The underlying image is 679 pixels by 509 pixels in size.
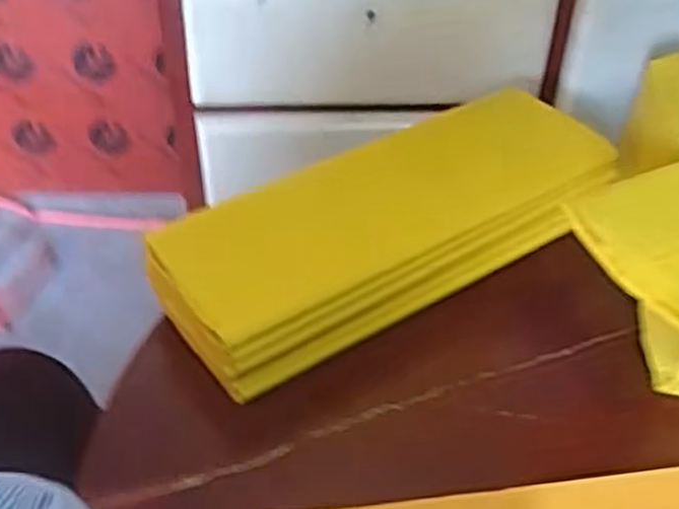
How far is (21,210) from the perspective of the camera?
1.497m

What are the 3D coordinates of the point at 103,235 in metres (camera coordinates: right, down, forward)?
(-0.425, -0.034, 1.418)

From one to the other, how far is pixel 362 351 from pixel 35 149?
3.400 ft

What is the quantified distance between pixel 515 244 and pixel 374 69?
255 mm

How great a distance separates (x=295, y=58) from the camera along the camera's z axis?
759 mm

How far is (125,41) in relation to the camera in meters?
1.297

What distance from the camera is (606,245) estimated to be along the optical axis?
458 millimetres

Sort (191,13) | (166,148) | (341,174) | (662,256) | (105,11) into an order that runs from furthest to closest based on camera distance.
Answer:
(166,148), (105,11), (191,13), (341,174), (662,256)

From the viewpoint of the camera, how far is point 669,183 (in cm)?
48.3

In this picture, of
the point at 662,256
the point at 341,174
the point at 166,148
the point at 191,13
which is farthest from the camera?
the point at 166,148

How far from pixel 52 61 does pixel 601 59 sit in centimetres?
93.2

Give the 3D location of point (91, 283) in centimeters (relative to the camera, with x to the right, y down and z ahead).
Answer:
(-42.7, 5.0, 136.0)

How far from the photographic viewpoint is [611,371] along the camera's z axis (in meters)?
0.544

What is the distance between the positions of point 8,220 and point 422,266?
115.9 centimetres

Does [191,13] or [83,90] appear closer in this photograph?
[191,13]

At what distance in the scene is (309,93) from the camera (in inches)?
31.02

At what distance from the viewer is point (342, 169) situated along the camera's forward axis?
1.906 feet

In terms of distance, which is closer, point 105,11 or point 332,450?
point 332,450

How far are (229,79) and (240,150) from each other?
0.085 meters

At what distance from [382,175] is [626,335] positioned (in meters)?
0.203

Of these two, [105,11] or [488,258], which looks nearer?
[488,258]

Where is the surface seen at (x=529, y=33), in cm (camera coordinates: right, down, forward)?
(17.3, -20.2, 73.6)

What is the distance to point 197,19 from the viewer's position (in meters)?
0.732
